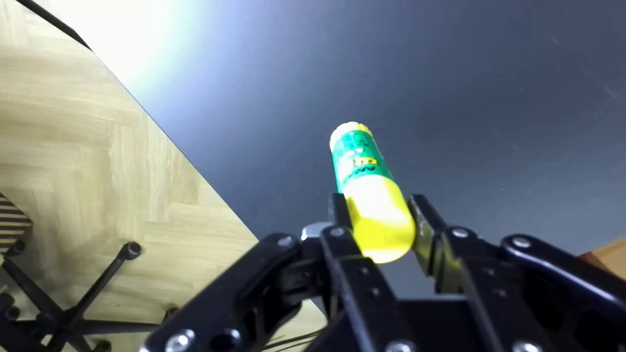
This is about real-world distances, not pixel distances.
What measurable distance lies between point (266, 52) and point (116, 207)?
1107mm

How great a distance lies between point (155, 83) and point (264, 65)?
3.71 inches

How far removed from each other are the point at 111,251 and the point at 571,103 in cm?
139.5

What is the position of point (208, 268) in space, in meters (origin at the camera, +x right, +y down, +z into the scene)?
(-0.407, 0.345, 1.365)

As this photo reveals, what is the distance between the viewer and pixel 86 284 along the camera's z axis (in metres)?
1.358

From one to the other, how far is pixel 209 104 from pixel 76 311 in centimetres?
128.6

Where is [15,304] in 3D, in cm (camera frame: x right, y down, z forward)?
(-108.3, 45.9, 129.9)

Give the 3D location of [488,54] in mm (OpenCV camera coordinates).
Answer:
(152, -109, 315)

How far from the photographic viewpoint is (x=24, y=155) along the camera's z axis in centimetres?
108.1

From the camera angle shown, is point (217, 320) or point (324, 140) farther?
point (324, 140)

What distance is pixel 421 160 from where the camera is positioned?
366mm

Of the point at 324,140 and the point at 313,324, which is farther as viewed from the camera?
the point at 313,324

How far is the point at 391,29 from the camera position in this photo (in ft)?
0.977

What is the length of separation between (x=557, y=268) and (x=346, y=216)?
0.071 m

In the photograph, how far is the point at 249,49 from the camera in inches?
11.71

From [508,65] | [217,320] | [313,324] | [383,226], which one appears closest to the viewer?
[217,320]

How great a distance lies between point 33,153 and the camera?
1.081 metres

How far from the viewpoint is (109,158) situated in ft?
3.615

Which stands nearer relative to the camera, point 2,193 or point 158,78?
point 158,78

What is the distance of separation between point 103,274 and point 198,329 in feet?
4.594

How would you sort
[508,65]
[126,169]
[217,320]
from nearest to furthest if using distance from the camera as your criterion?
[217,320]
[508,65]
[126,169]

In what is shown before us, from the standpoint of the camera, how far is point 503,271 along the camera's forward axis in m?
0.099

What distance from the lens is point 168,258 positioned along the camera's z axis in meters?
1.324
